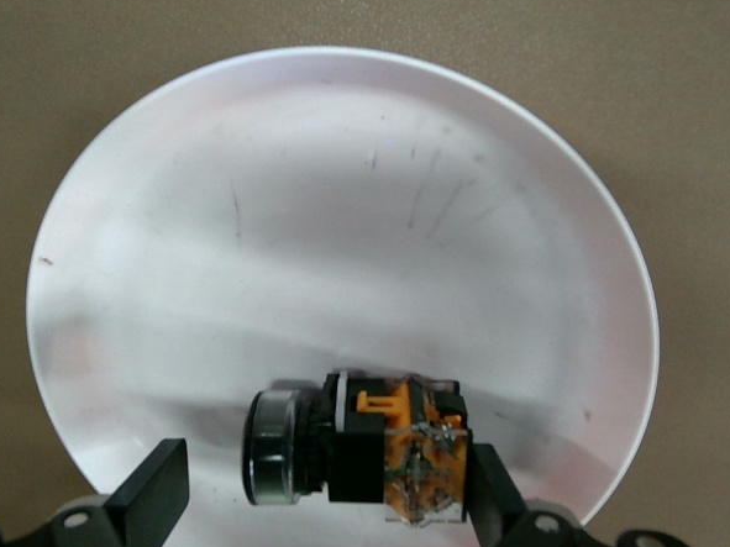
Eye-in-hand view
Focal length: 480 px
The switch at 355,438 appears at a camera distance of 0.126 m.
Looking through the camera, pixel 251,178 is about 0.136 m away.
The real-world distance between pixel 148,404 and the switch at 355,438 is approximately 0.081 m.
